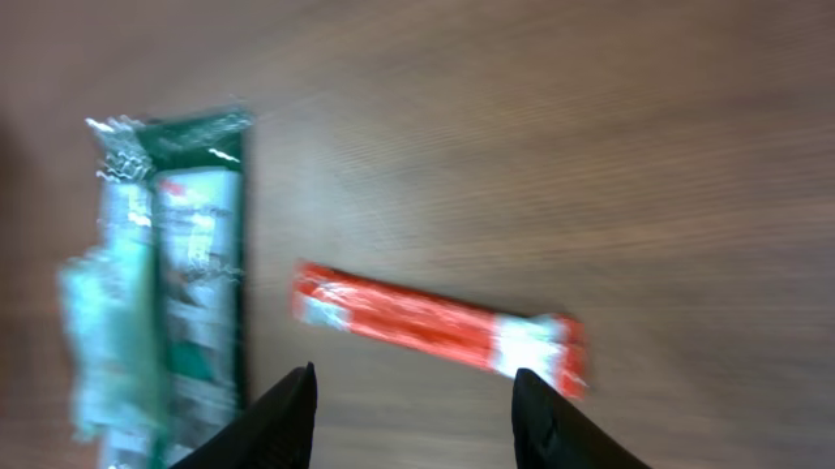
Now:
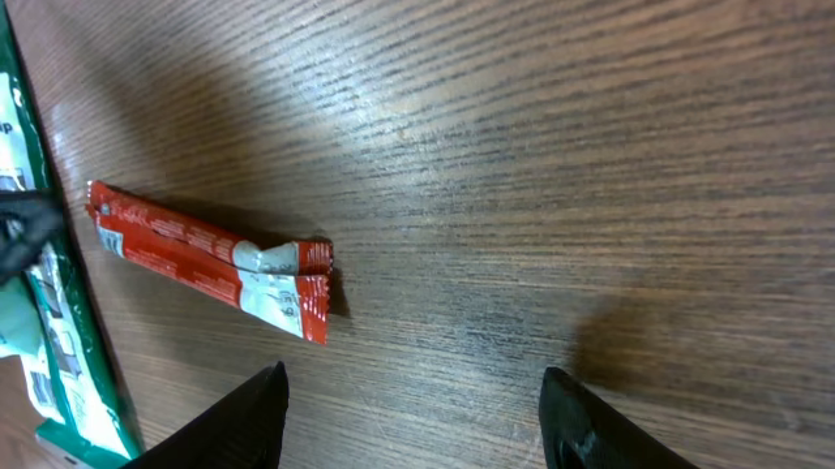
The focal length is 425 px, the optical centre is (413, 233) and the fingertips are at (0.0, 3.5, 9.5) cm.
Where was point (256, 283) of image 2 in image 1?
[518, 348]
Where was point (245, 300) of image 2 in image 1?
[502, 362]
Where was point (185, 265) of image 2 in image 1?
[429, 336]
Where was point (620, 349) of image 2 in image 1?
out of view
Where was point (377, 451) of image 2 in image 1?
out of view
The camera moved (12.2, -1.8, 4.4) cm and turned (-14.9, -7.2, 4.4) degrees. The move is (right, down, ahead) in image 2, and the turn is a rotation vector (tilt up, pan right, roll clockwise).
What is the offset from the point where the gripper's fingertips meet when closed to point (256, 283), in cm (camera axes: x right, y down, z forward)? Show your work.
Same point in image 1: (518, 348)
Lens distortion: small
Corrected for the turn = (518, 348) rotated by (14.9, 7.2, -4.4) degrees = (577, 227)
Disparity in x = 577 - 256 = 321 px
Pixels from centre = 577 - 413 = 164 px
Depth = (focal length * move right - pixels from centre * move ahead) / disparity = (425 * 12.2 - 164 * 4.4) / 321 = (5185 - 721.6) / 321 = 4463.4 / 321 = 13.9 cm
Right of the camera = (x - centre x) * depth / focal length = (256 - 413) * 13.9 / 425 = -5.1 cm
Down from the camera = (y - centre y) * depth / focal length = (283 - 233) * 13.9 / 425 = 1.6 cm
Offset = (right, down, depth) - fingertips = (-5.1, 1.6, 13.9) - (0.0, 3.5, 9.5) = (-5.1, -1.9, 4.4) cm
Between the fingers? no
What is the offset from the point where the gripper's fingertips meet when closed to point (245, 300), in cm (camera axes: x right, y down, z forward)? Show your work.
Same point in image 1: (502, 362)
Lens distortion: small
Corrected for the turn = (502, 362) rotated by (14.9, 7.2, -4.4) degrees = (560, 241)
Disparity in x = 560 - 245 = 315 px
Pixels from centre = 560 - 413 = 147 px
Depth = (focal length * move right - pixels from centre * move ahead) / disparity = (425 * 12.2 - 147 * 4.4) / 315 = (5185 - 646.8) / 315 = 4538.2 / 315 = 14.4 cm
Right of the camera = (x - centre x) * depth / focal length = (245 - 413) * 14.4 / 425 = -5.7 cm
Down from the camera = (y - centre y) * depth / focal length = (300 - 233) * 14.4 / 425 = 2.3 cm
Offset = (right, down, depth) - fingertips = (-5.7, 2.3, 14.4) - (0.0, 3.5, 9.5) = (-5.7, -1.2, 4.9) cm
Between the fingers? no
